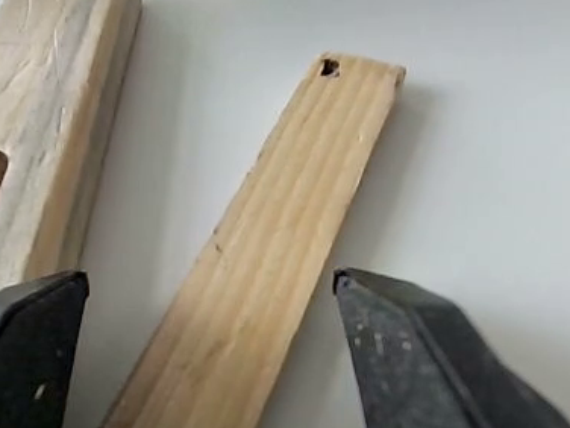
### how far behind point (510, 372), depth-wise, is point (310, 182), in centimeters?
5.2 cm

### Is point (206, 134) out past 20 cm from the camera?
no

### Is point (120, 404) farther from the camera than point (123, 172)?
no

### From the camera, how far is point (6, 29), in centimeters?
13.0 cm

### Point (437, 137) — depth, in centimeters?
13.7 cm

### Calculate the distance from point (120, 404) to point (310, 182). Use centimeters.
6.7 cm

